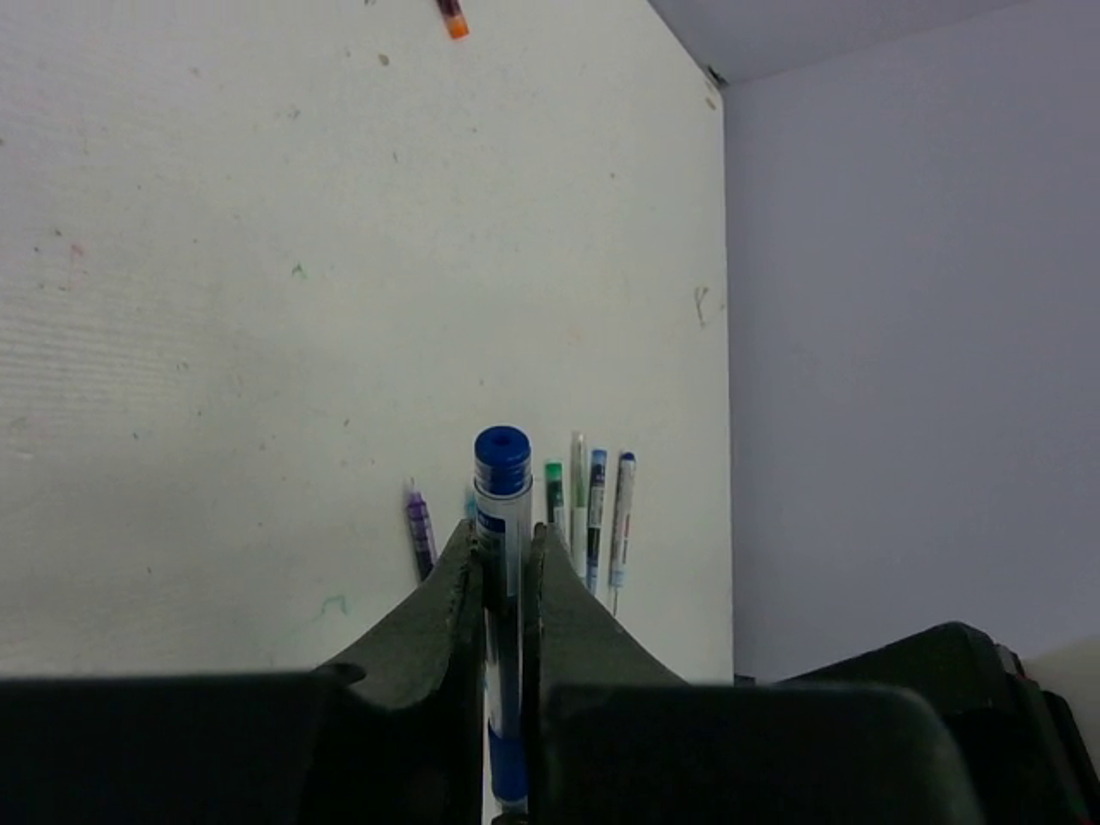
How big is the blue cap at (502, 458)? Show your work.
True size ~ 1.1 cm
Edges: (502, 427), (502, 495)
Size in the image = 495 - 427 = 68 px
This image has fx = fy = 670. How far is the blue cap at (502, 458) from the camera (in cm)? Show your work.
Depth = focal length * true size / size in the image = 670 * 1.1 / 68 = 10.8 cm
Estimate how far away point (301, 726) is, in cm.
3.1
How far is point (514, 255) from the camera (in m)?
0.42
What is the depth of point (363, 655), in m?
0.08
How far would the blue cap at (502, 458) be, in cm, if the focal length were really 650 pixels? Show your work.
Depth = focal length * true size / size in the image = 650 * 1.1 / 68 = 10.5 cm
